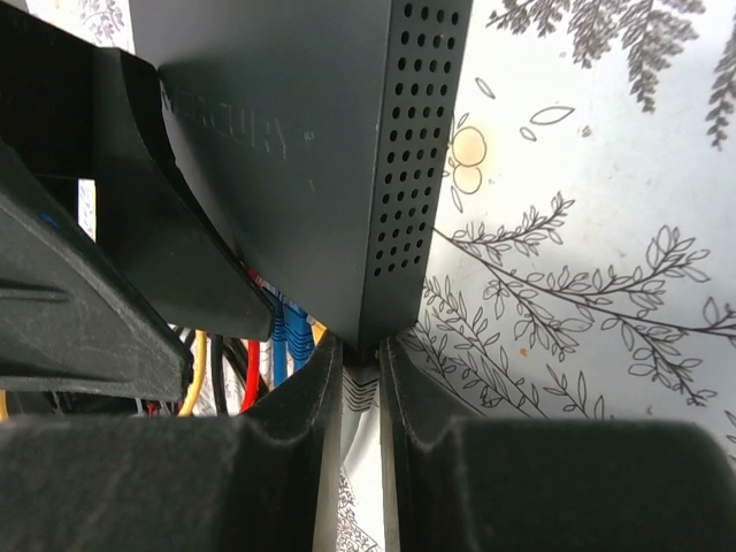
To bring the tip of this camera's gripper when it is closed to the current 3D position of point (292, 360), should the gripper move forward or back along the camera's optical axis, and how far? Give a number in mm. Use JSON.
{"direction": "forward", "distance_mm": 31}

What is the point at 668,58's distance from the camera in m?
0.078

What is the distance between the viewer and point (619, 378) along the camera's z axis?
99 mm

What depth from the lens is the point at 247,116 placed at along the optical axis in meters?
0.137

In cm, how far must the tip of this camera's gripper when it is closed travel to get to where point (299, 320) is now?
3.0

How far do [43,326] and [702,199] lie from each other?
0.144m

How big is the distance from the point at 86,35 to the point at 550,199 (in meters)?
0.373

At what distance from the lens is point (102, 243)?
0.171m

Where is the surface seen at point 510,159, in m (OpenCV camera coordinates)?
(0.033, -0.028, 0.105)

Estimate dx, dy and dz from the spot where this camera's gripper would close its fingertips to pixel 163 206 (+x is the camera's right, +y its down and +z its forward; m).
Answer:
(-0.073, -0.046, 0.015)

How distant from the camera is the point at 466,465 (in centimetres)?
3.5

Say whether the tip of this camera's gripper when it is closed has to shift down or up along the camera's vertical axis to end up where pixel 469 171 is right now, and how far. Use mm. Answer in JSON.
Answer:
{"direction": "up", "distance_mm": 47}

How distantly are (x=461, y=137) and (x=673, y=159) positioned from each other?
4.7 centimetres

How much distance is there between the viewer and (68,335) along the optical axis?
4.28 inches

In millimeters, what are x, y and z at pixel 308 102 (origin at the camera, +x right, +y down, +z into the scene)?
(-15, -44, 111)

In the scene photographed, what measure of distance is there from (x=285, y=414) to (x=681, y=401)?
3.09 inches

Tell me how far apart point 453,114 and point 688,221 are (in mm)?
58

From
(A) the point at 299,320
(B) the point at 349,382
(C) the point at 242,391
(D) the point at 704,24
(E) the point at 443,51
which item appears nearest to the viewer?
(D) the point at 704,24

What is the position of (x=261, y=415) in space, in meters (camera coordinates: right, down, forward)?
(-0.019, 0.023, 0.078)

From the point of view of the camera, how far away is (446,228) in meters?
0.124

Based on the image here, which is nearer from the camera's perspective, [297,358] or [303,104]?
[303,104]

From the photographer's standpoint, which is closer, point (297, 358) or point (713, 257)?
point (713, 257)

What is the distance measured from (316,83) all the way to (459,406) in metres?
0.079

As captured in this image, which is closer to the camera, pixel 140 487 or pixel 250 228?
pixel 140 487

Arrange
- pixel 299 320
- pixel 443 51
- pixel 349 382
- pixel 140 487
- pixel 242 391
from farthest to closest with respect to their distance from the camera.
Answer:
pixel 242 391
pixel 299 320
pixel 349 382
pixel 443 51
pixel 140 487

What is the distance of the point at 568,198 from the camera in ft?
0.318

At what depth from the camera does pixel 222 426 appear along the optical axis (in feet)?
0.116
